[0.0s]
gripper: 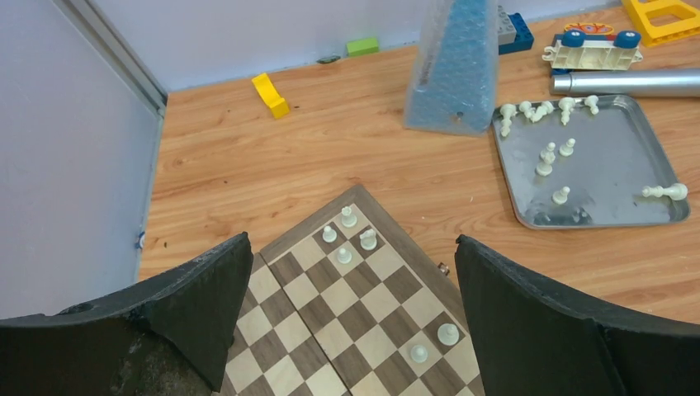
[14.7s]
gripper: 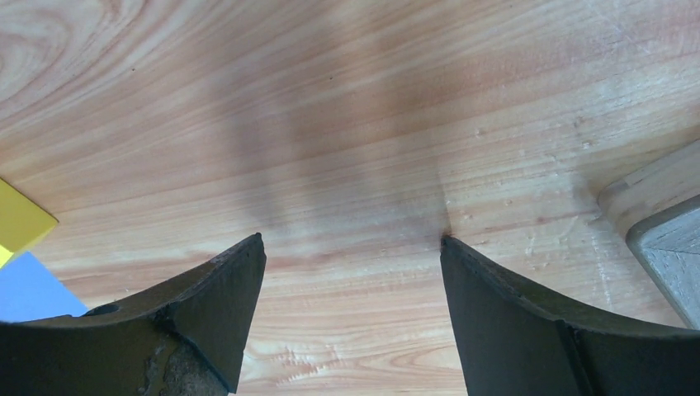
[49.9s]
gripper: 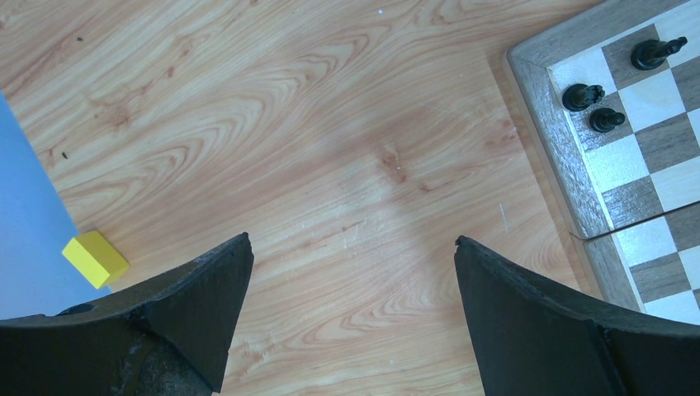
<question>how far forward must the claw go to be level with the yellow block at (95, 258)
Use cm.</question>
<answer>approximately 8.8 cm</answer>
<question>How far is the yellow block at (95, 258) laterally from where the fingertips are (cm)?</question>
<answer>left by 24.6 cm</answer>
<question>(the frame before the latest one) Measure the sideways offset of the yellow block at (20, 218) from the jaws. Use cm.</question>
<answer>left by 15.9 cm</answer>
